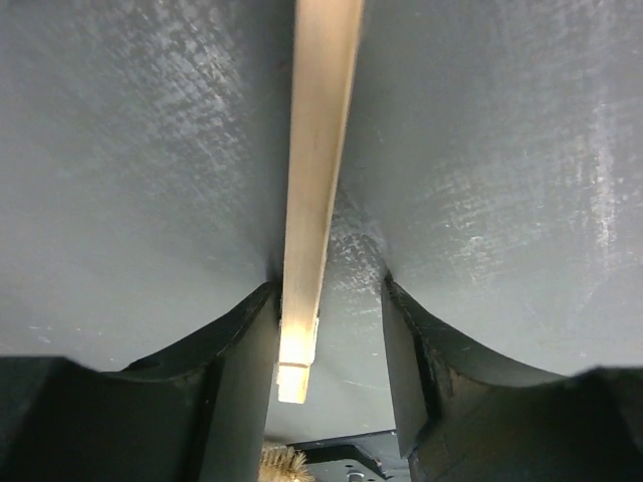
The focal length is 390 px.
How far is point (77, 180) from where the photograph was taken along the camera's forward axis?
0.117 m

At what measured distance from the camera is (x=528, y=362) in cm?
18.8

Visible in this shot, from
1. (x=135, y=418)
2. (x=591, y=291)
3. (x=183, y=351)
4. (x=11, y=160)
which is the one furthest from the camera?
(x=591, y=291)

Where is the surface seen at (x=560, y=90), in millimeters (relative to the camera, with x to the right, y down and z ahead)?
(56, -36, 93)

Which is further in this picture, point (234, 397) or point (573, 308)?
point (573, 308)

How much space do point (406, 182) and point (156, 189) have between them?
7.5cm

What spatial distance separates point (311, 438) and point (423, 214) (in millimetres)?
217

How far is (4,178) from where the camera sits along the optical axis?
0.117 m

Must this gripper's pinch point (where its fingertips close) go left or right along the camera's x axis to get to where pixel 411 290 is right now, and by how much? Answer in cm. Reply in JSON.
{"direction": "right", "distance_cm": 3.2}

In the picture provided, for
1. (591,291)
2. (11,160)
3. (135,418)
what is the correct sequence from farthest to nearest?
(591,291), (11,160), (135,418)

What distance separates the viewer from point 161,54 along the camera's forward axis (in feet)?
0.293

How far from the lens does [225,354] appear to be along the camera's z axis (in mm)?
81

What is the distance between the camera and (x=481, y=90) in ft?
0.306

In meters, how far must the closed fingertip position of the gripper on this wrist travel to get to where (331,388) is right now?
0.091

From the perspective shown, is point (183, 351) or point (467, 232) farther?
point (467, 232)

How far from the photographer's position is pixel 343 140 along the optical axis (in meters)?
0.097

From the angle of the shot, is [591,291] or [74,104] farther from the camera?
[591,291]

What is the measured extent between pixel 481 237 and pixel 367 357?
0.089m

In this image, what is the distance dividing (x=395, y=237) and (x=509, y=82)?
0.185 feet

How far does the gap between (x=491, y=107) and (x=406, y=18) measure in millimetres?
31

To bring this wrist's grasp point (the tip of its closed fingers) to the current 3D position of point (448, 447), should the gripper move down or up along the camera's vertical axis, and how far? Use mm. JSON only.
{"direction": "down", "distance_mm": 18}

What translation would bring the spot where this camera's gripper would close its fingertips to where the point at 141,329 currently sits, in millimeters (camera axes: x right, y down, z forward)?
(-85, 21, 29)

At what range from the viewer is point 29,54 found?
9.0cm

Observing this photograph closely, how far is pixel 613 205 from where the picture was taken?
11.7cm

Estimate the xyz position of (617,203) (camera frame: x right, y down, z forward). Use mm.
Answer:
(87, -12, 117)

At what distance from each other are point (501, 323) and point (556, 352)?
4.1 centimetres

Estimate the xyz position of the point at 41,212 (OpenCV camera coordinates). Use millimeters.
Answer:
(-93, -10, 126)
